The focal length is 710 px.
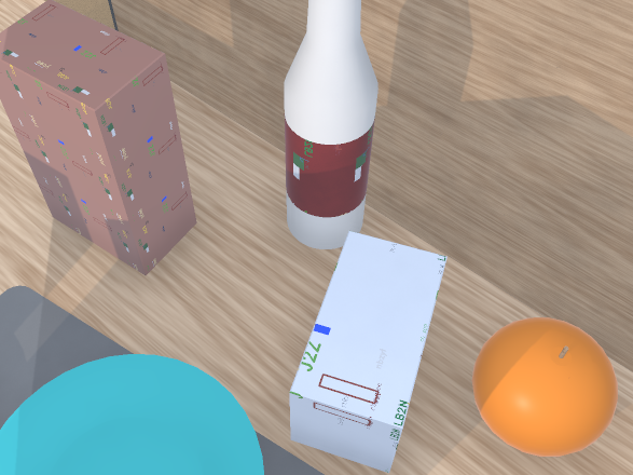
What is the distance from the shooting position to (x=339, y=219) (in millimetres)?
520

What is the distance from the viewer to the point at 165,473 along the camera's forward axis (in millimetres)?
439

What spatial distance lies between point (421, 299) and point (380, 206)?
1.100ft

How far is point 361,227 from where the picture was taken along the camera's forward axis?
0.560 m

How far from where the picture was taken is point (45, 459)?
43.9cm

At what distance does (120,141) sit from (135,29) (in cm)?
49.7

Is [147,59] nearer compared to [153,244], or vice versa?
[147,59]

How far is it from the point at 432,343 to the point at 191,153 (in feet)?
0.849

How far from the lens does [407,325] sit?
425 mm

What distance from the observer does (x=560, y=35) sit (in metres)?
0.493

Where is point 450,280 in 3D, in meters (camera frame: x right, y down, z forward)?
(0.099, 0.031, 0.533)

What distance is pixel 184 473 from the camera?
439mm

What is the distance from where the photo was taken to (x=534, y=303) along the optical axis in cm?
69.7

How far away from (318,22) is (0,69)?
7.78 inches

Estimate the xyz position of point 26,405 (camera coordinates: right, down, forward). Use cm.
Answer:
(-18.5, 10.7, 44.7)

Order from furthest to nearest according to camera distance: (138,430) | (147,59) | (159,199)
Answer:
(159,199) > (138,430) > (147,59)

